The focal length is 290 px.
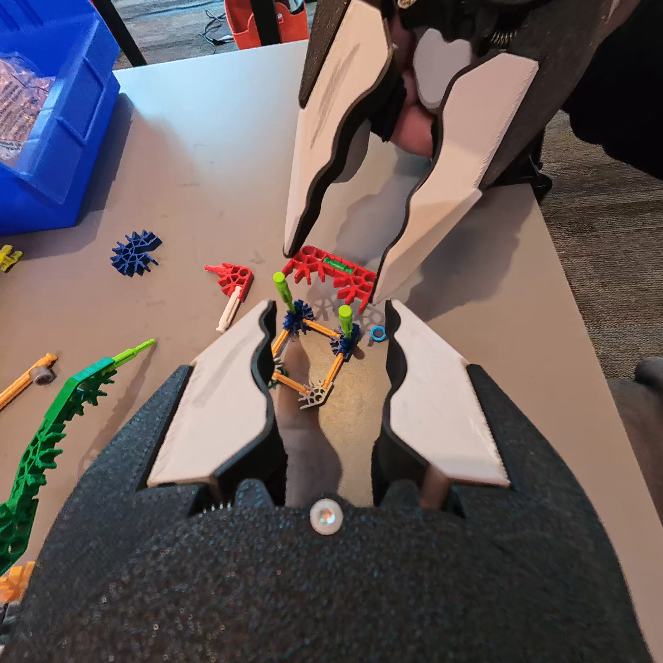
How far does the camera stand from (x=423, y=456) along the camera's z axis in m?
0.07

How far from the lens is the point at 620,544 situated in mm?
127

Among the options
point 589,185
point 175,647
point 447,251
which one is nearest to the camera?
point 175,647

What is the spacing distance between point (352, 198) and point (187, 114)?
199mm

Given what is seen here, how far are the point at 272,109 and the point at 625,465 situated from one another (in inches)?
14.09

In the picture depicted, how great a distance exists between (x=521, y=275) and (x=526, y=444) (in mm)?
148

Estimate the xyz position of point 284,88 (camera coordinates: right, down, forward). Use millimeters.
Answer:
(-45, -232, 278)

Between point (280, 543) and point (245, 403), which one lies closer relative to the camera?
point (280, 543)

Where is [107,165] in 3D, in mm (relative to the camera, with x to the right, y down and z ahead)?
(-203, -150, 263)

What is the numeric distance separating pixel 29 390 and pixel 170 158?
0.21 metres

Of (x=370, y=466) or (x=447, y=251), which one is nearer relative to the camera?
(x=370, y=466)

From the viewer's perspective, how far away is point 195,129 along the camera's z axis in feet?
0.88

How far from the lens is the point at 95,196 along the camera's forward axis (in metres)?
0.25

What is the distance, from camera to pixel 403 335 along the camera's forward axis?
4.15 inches

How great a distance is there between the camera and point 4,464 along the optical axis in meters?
0.17

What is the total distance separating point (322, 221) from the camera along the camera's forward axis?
0.21 meters

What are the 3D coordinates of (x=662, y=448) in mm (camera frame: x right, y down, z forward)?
(236, 83, 204)

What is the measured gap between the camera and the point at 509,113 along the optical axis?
4.05 inches

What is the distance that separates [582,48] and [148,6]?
3105 mm

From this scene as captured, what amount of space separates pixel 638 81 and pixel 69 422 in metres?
0.39

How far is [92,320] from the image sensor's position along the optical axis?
20.3cm

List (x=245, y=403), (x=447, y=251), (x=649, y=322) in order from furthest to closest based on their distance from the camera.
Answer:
(x=649, y=322), (x=447, y=251), (x=245, y=403)

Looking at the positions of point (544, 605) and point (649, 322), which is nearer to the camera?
point (544, 605)
